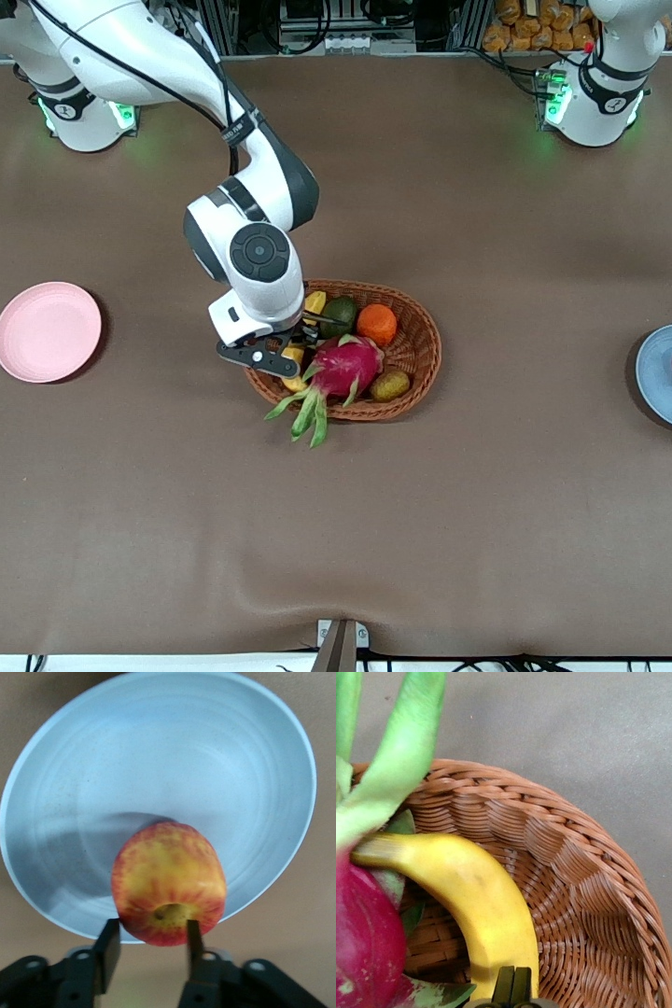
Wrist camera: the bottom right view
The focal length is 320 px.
Taken left-right from the claw, the yellow banana at 473,897 is located 1.7 cm left.
To center on the wicker basket at 600,908, the arm must translate right.
Relative to the camera, the yellow banana at 473,897 sits at a depth of 14.2 cm.
